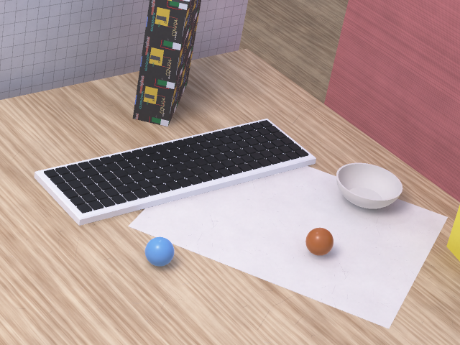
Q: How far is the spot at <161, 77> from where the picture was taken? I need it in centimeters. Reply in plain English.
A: Its depth is about 196 cm.
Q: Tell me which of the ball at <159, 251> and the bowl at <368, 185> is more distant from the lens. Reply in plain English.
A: Looks like the bowl.
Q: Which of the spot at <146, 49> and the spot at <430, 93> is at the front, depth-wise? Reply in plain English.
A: Going with the spot at <146, 49>.
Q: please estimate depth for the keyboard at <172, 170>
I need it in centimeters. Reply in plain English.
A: Its depth is about 187 cm.
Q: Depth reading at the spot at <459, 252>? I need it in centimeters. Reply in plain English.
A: That's 182 cm.
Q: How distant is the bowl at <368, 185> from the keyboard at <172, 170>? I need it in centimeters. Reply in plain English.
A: It comes to 31 cm.
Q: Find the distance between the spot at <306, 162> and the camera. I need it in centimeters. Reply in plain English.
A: Depth: 197 cm.
